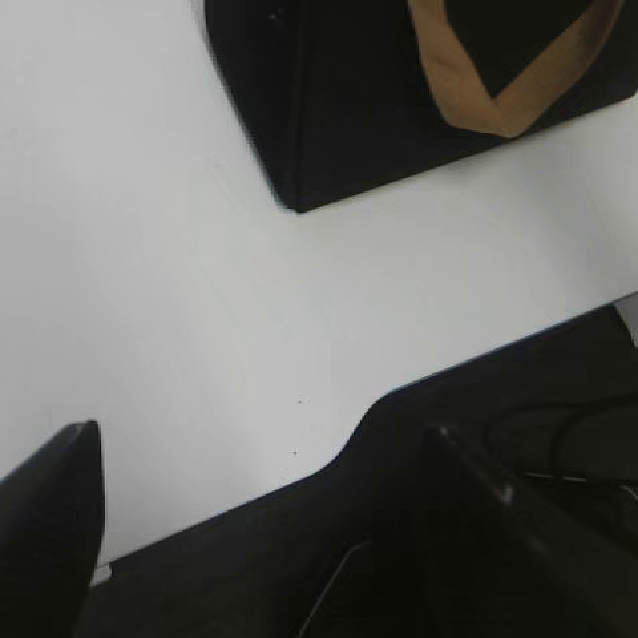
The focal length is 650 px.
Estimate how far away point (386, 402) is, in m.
0.379
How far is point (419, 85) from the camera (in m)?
0.347
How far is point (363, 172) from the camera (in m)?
0.398
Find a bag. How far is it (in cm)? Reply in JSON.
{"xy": [352, 108], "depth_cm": 34.4}
